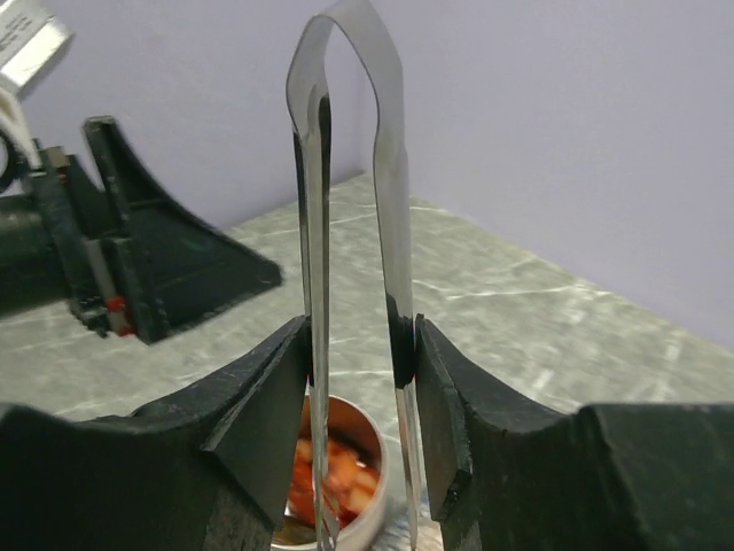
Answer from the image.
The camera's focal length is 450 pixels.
How far back from the lens is the surface at <122, 332>?
21.9 cm.

So how far is the surface at <122, 332> from the surface at <665, 238>?
52.6 cm.

The surface at <20, 295> is how far from the camera?
20.5 cm.

